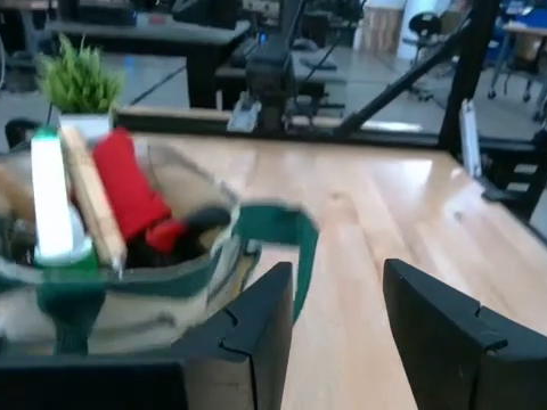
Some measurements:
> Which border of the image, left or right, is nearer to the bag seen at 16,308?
left
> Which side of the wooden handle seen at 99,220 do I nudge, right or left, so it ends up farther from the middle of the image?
right
